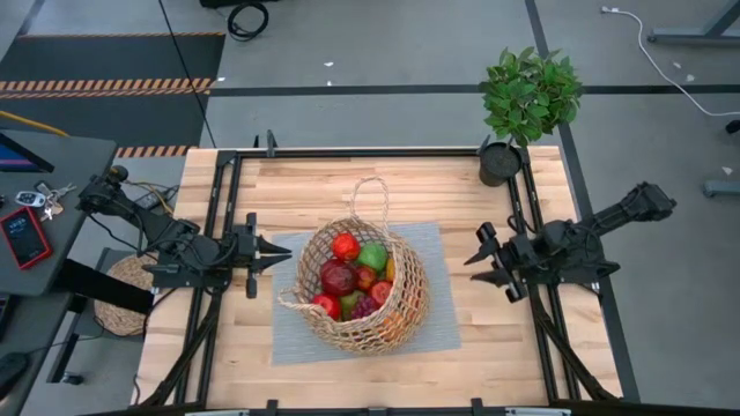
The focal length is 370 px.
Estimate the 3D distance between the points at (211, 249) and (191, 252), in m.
0.034
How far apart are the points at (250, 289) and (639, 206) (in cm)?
86.2
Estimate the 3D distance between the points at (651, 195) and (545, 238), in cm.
31.6
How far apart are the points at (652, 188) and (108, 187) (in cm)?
121.9
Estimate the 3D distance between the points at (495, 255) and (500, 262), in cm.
1.9
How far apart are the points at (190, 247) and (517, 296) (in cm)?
65.9
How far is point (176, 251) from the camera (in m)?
0.720
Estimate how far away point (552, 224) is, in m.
0.768
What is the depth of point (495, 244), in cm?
82.1
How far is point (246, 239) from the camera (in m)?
0.733
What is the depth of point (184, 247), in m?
0.674
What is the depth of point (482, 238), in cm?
87.8
